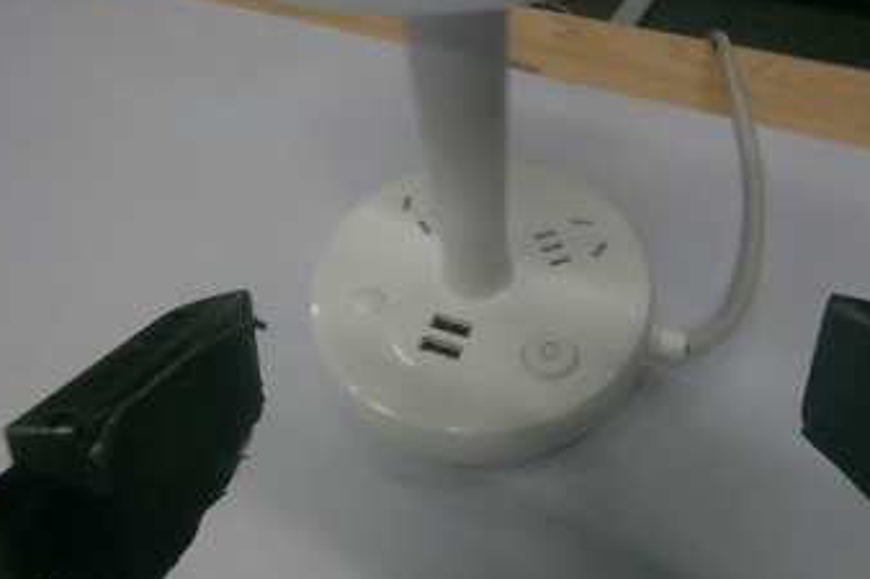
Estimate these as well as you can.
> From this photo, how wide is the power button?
16 mm
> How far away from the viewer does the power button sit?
171 mm
